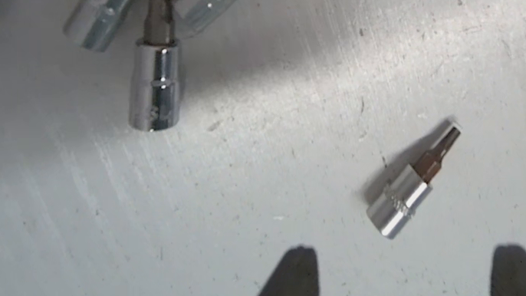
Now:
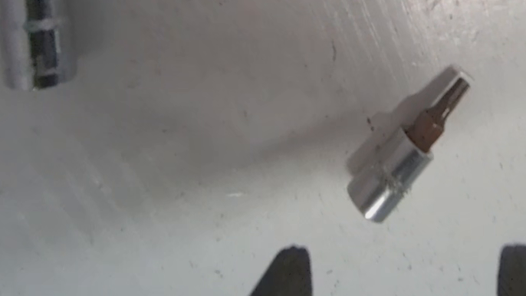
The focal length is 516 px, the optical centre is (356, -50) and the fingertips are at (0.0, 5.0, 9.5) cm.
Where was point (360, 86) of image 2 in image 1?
[379, 132]
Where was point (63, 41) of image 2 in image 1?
[174, 95]
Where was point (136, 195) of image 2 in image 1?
[201, 217]
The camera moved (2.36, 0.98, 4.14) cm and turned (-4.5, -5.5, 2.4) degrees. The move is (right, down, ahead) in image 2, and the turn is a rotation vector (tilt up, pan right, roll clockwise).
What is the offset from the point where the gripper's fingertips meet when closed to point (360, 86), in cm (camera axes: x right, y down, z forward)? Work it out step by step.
In image 1: (379, 132)
Lens distortion: small
Without the rotation = (379, 132) rotated by (4.5, 5.5, -2.4) degrees = (435, 87)
Shift in x = 435 - 360 = 75 px
Pixels from centre = 435 - 356 = 79 px
Depth = (focal length * move right - pixels from centre * move ahead) / shift = (516 * 2.36 - 79 * 4.14) / 75 = (1217.76 - 327.06) / 75 = 890.7 / 75 = 11.9 cm
Right of the camera ≈ 0.1 cm
Down from the camera ≈ 2.9 cm
Offset = (right, down, depth) - fingertips = (0.1, 2.9, 11.9) - (0.0, 5.0, 9.5) = (0.1, -2.1, 2.4) cm
Would the fingertips close on that exact spot? no
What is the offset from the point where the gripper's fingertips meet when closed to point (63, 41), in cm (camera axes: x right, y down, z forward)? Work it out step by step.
In image 1: (174, 95)
Lens distortion: small
Without the rotation = (174, 95) rotated by (4.5, 5.5, -2.4) degrees = (236, 55)
Shift in x = 236 - 63 = 173 px
Pixels from centre = 236 - 356 = -120 px
Depth = (focal length * move right - pixels from centre * move ahead) / shift = (516 * 2.36 - (-120) * 4.14) / 173 = (1217.76 - (-496.8)) / 173 = 1714.56 / 173 = 9.9 cm
Right of the camera = (x - centre x) * depth / focal length = (63 - 356) * 9.9 / 516 = -5.6 cm
Down from the camera = (y - centre y) * depth / focal length = (41 - (-50)) * 9.9 / 516 = 1.7 cm
Offset = (right, down, depth) - fingertips = (-5.6, 1.7, 9.9) - (0.0, 5.0, 9.5) = (-5.6, -3.3, 0.4) cm
Would the fingertips close on that exact spot? no
